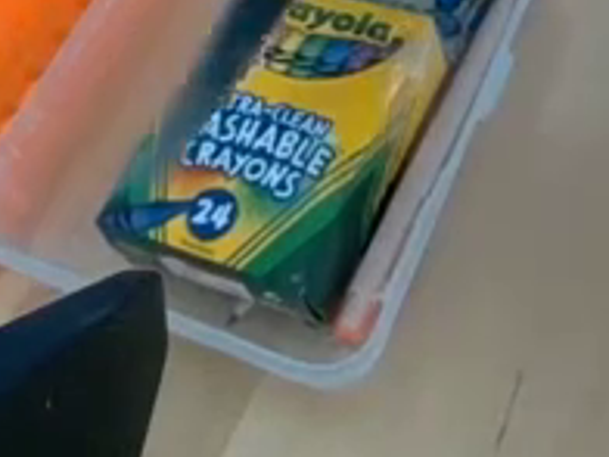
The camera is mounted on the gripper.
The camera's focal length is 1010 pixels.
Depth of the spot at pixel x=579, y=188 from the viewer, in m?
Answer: Roughly 0.330 metres from the viewpoint.
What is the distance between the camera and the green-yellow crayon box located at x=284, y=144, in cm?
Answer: Somewhere near 30.5 centimetres.
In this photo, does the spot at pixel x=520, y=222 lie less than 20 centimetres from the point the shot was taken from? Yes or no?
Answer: no
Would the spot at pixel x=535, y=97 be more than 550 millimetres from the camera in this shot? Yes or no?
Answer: no
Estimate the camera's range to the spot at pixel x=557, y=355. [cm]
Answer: Around 30.7 centimetres.
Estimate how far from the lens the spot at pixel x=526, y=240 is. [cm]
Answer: It's roughly 32.5 centimetres from the lens.
